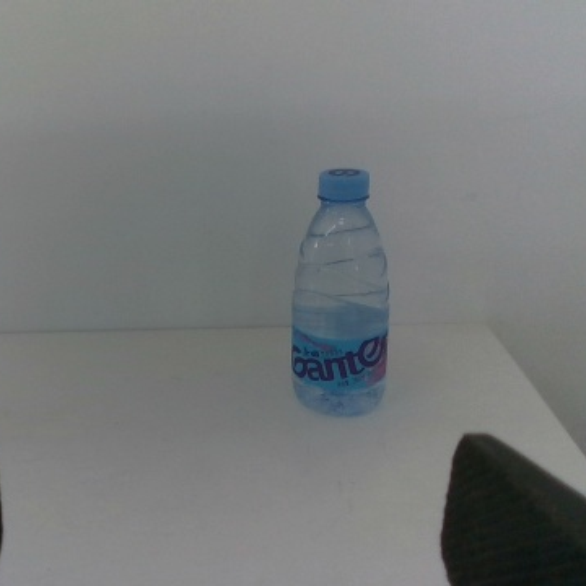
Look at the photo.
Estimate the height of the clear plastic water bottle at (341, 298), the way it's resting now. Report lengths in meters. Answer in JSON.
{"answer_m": 0.162}
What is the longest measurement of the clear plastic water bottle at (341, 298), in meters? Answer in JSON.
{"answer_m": 0.162}
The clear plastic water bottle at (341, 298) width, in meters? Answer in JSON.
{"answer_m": 0.058}
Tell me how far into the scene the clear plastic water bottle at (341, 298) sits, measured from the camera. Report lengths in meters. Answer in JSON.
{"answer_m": 0.471}
